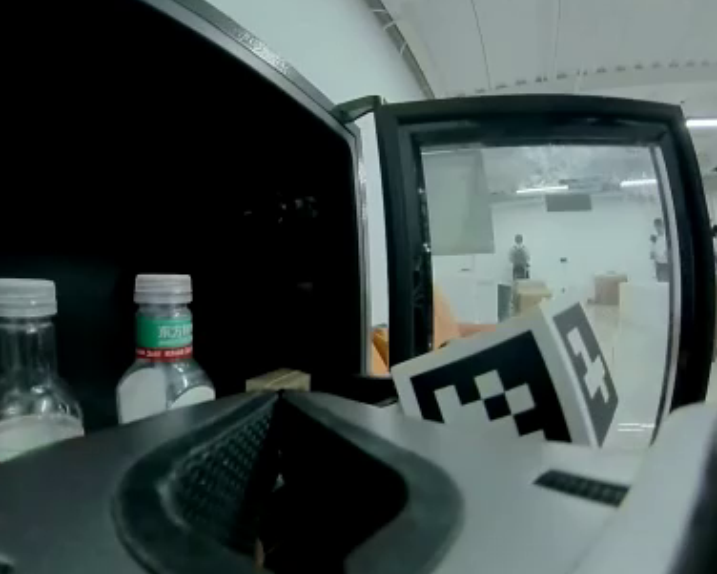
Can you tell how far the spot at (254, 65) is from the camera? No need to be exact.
Somewhere near 15 cm.
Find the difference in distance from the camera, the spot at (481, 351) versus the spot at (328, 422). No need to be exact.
The gap is 4 cm.
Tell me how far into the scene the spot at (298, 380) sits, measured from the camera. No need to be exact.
Around 28 cm.
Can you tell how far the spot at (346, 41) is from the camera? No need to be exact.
Maybe 112 cm.
